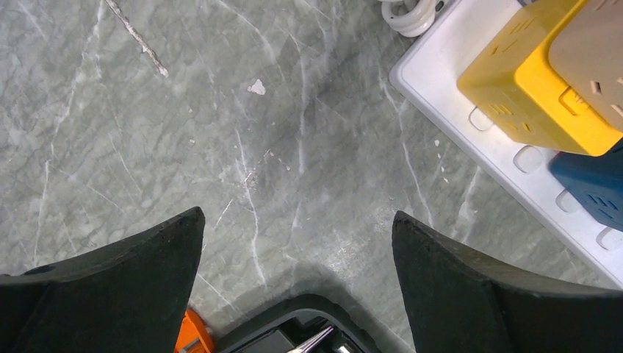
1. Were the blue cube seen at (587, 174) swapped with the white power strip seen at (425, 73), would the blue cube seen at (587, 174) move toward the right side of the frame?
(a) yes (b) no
b
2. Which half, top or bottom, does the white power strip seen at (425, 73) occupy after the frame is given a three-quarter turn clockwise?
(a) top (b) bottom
a
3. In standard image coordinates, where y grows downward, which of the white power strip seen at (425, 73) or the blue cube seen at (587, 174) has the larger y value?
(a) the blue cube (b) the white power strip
a
